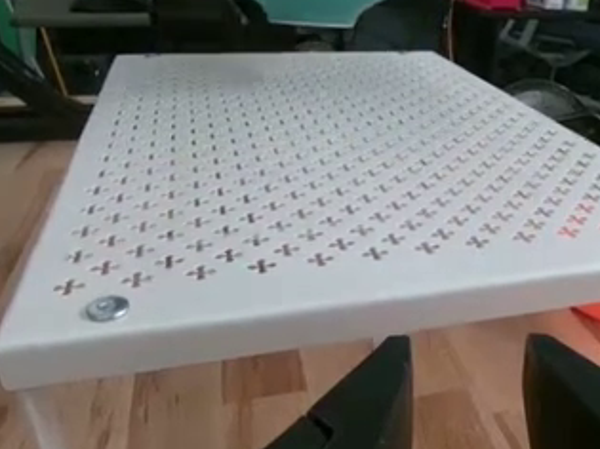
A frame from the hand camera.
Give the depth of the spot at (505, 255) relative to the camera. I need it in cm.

About 17.2 centimetres.

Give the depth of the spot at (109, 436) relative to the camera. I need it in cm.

About 30.5 centimetres.

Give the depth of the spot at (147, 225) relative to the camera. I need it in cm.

About 19.8 centimetres.

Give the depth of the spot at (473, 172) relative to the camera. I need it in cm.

About 23.4 centimetres.

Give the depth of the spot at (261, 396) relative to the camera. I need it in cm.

About 32.5 centimetres.

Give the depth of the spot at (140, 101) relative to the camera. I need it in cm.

About 32.6 centimetres.

